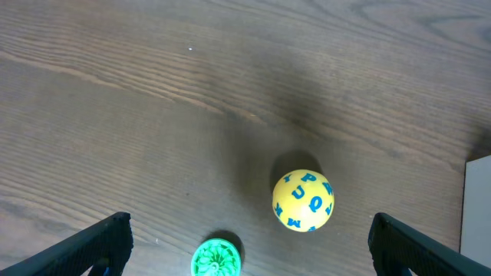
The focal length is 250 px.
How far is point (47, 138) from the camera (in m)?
0.34
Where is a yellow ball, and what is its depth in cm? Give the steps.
Position in the image: (302, 192)
Edge pixels: (272, 200), (334, 200)
Span in pixels = 334 - 272 = 62 px
Real span ~ 6.2 cm
Depth = focal length * real span / span in pixels = 250 * 6.2 / 62 = 25.0 cm
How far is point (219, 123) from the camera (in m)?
0.34
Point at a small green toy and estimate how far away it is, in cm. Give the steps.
Position in the image: (215, 261)
Edge pixels: (192, 257), (239, 257)
Span in pixels = 239 - 192 = 47 px
Real span ~ 4.9 cm
Depth = focal length * real span / span in pixels = 250 * 4.9 / 47 = 26.1 cm
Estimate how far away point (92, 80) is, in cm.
36.8
